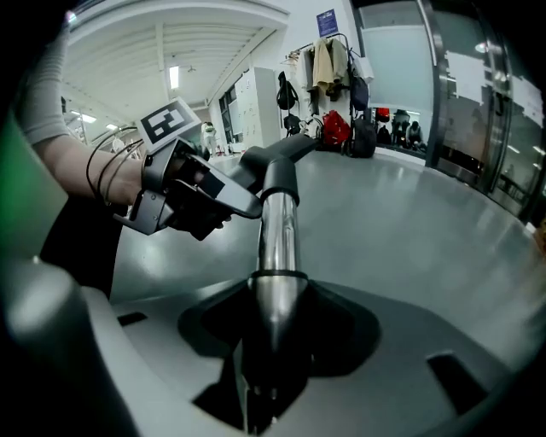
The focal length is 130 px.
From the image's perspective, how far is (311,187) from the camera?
612 mm

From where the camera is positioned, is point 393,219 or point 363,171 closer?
point 393,219

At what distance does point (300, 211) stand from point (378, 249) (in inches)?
10.69

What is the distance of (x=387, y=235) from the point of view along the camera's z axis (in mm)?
311

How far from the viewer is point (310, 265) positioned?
0.275 meters

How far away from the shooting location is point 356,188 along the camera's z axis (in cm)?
57.4

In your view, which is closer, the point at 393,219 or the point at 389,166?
the point at 393,219

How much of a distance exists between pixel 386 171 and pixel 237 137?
5607 mm

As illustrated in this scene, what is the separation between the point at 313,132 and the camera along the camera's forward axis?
1.497 meters

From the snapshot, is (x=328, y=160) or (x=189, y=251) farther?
(x=328, y=160)

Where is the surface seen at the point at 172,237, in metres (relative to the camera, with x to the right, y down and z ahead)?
(-0.386, 0.078, 0.396)

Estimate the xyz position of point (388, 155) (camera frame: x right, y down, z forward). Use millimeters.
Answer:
(1519, -830, 1323)

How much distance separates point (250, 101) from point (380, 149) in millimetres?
2448

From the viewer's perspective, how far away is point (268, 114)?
81.16 inches

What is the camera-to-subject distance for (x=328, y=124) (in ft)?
3.928

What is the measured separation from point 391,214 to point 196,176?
0.576 meters

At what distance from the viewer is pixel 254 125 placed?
224.6cm
